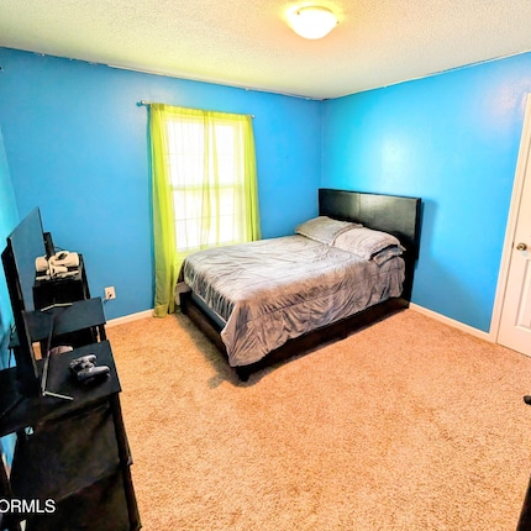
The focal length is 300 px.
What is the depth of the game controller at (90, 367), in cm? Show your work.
Edge pixels: (74, 375), (109, 366)
Actual size ≈ 14.3 cm
Size in the image = √((109 - 74)² + (375 - 366)²) = 36 px
Depth = focal length × actual size / size in the image = 300 × 14.3 / 36 = 119.2 cm
